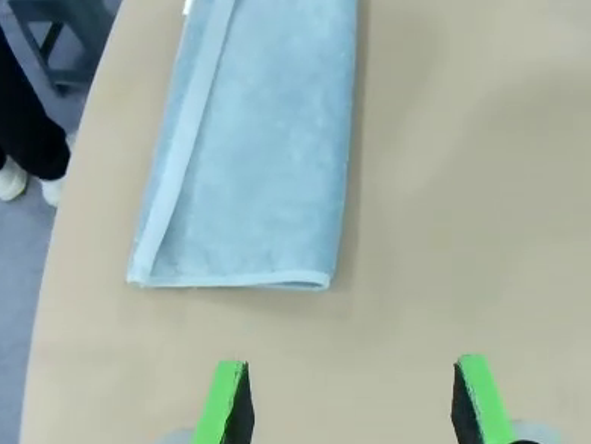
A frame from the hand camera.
Estimate how far from the lens the spot at (153, 135) is. Give it in centimeters. Format: JSON

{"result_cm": 45.1}

distance camera the towel seen at (256, 114)
Give it in centimeters. Format: JSON

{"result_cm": 44.2}

How far back from the lens is the spot at (158, 272)? Give it in centimeters. Format: JSON

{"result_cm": 40.6}

i need the depth for the spot at (340, 326)
Give it in centimeters. Format: JSON

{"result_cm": 38.2}

What is the depth value of the spot at (329, 112)? Give it in centimeters. Format: JSON

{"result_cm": 42.6}

So how far away from us is the spot at (550, 362) in this picture? Give it in centimeters. Format: JSON

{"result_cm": 35.5}

